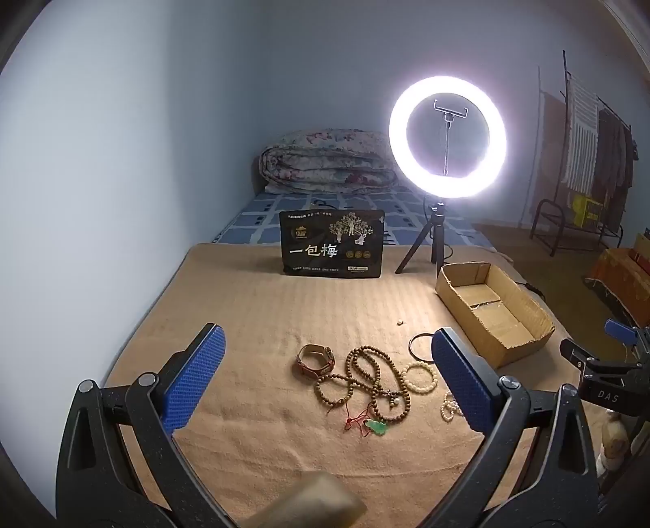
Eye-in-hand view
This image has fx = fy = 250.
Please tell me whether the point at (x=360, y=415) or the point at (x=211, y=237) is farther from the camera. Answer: The point at (x=211, y=237) is the more distant one.
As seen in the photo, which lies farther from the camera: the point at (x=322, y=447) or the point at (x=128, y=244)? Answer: The point at (x=128, y=244) is deeper.
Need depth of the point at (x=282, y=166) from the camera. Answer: Its depth is about 46.7 inches.
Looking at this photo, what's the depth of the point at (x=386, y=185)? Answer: I'd say 49.3 inches.
